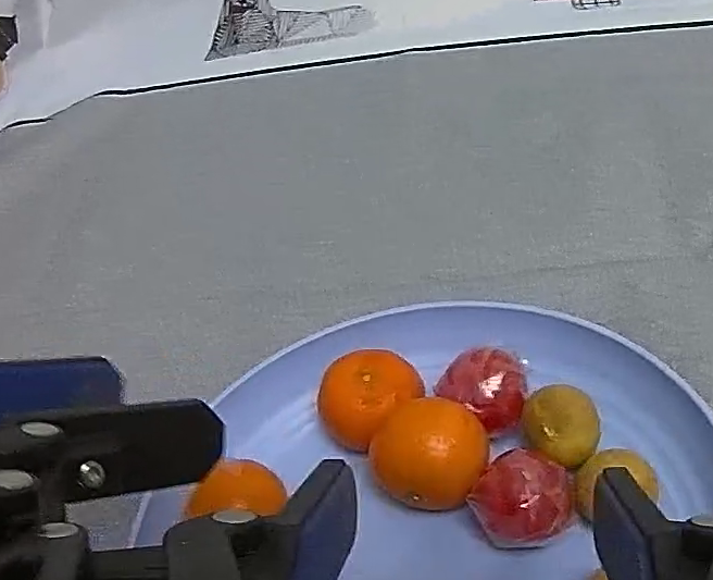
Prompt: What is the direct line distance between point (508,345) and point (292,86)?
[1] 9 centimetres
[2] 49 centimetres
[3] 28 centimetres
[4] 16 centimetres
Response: [3]

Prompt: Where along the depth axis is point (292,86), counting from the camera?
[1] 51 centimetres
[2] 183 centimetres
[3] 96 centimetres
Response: [1]

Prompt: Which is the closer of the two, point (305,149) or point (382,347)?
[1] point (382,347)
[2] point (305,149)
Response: [1]

